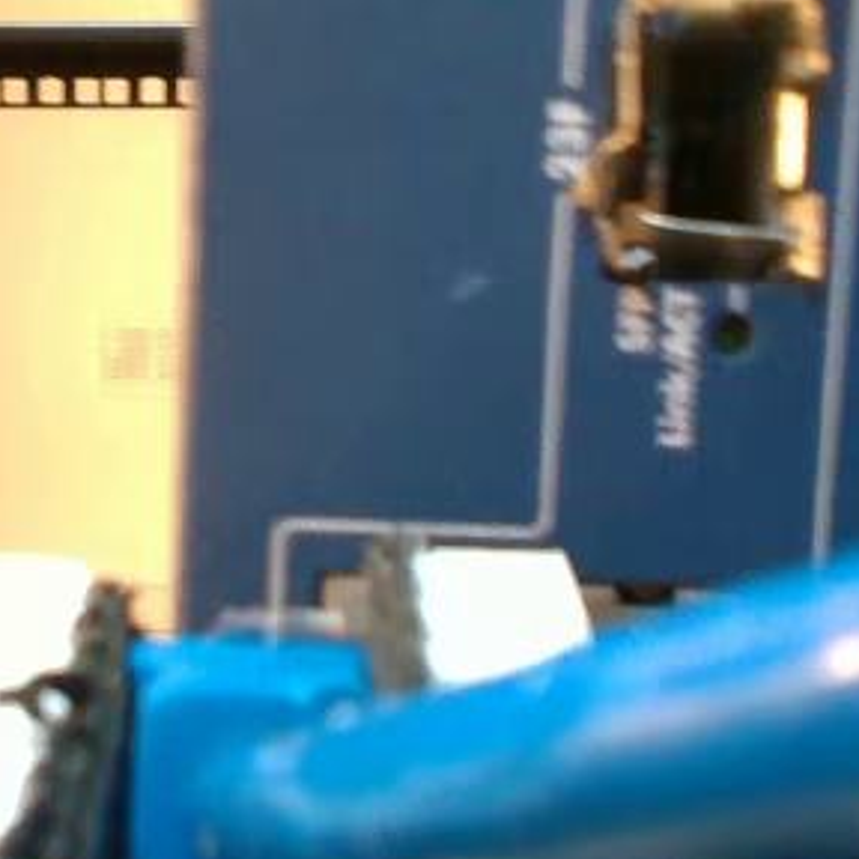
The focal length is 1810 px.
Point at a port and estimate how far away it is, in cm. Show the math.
Location: (699, 192)
Opposite edges: (612, 131), (809, 131)
Span in the image = 809 - 612 = 197 px
True span ~ 1.1 cm
Depth = focal length * true span / span in the image = 1810 * 1.1 / 197 = 10.1 cm
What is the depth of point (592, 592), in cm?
10.8
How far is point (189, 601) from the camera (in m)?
0.111
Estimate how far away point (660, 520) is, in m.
0.107
